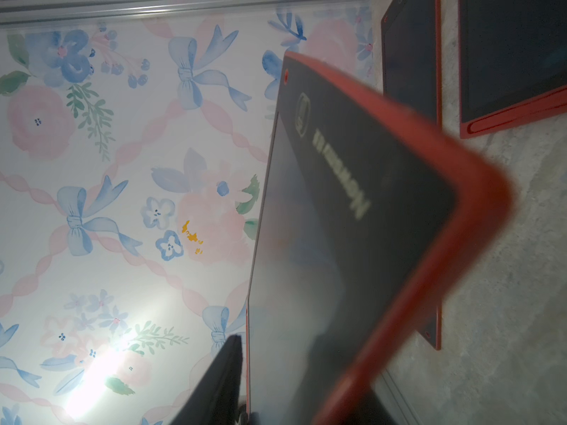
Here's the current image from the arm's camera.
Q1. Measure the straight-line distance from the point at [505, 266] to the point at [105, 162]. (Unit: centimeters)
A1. Approximately 67.0 cm

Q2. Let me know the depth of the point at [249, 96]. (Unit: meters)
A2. Approximately 0.505 m

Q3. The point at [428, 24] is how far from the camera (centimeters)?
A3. Approximately 26.4 cm

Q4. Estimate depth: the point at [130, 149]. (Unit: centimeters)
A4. Approximately 52.0 cm

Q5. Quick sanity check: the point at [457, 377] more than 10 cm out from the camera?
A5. Yep

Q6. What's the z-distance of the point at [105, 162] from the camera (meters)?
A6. Approximately 0.521 m

